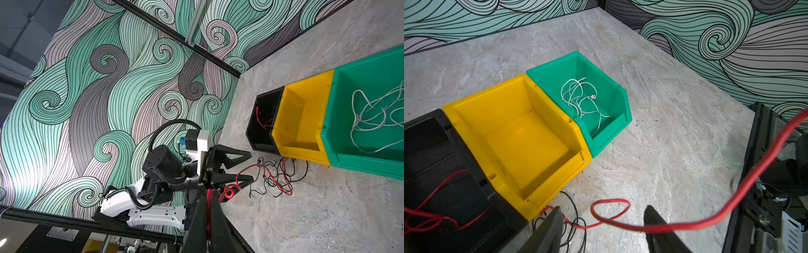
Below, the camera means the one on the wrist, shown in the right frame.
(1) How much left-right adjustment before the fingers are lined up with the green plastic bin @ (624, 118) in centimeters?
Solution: 4.8 to the right
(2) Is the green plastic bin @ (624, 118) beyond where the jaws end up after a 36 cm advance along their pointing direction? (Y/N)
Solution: N
